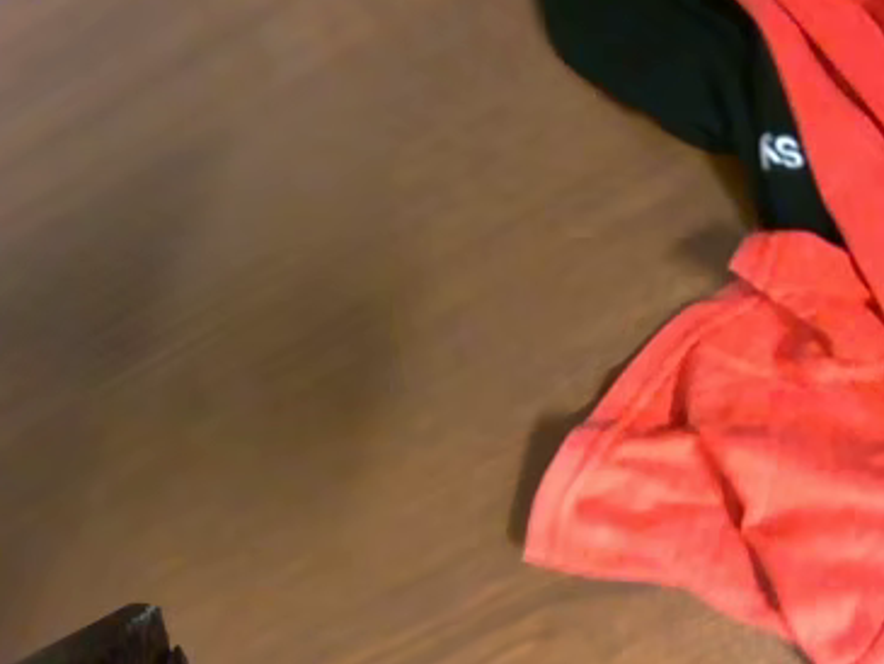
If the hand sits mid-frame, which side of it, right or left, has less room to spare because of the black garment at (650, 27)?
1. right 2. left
1

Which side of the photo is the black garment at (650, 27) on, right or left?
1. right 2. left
1

